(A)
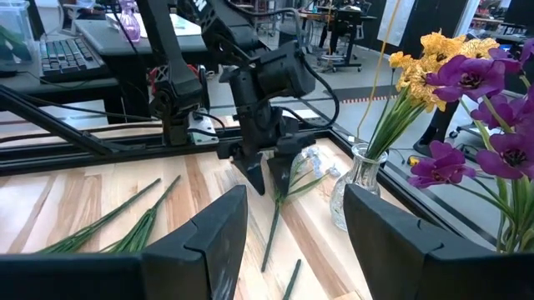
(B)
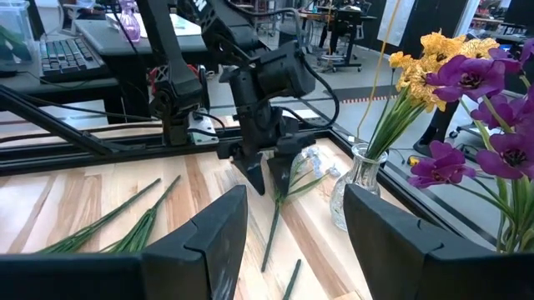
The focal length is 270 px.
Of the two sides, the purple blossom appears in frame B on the right.
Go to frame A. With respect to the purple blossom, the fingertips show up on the left side of the frame.
